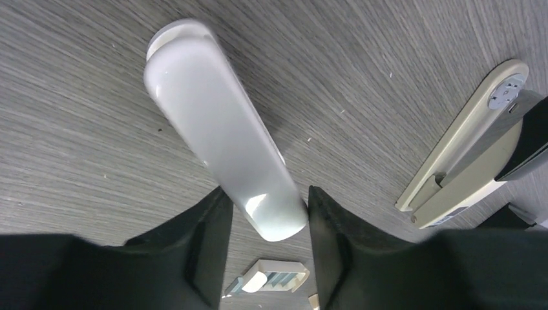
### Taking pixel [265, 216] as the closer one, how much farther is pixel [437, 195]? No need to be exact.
Pixel [437, 195] sits 4 inches further back.

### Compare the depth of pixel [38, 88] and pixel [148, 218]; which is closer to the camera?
Pixel [38, 88], by the look of it.

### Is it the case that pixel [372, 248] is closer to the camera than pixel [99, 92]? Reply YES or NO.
YES.

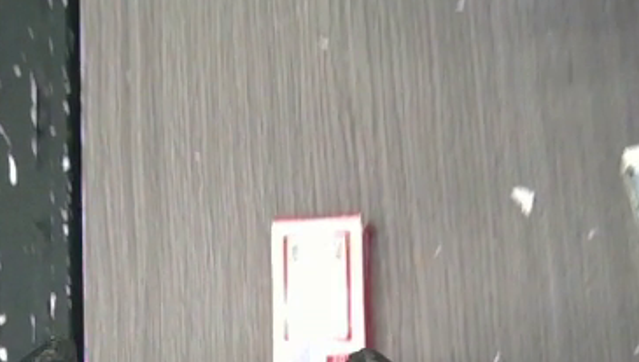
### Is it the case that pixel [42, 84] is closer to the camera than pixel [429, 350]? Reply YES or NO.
NO.

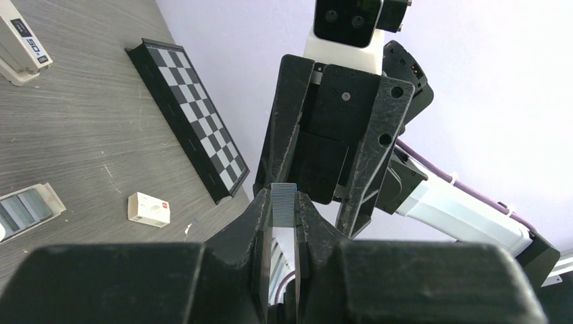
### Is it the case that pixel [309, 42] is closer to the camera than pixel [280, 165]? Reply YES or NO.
NO.

